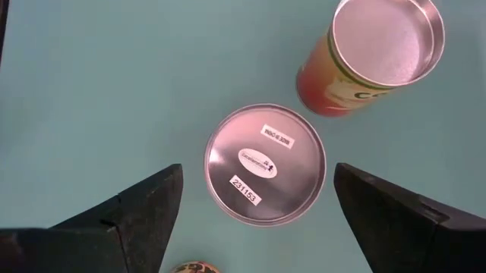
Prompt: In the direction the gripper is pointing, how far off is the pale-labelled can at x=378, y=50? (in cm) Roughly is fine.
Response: Along the gripper's pointing direction, the pale-labelled can at x=378, y=50 lies ahead of the fingertips by 6 cm.

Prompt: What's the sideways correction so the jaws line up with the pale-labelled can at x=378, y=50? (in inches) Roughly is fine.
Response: I need to move sideways to line up with the pale-labelled can at x=378, y=50, and the move is 3 in to the right.

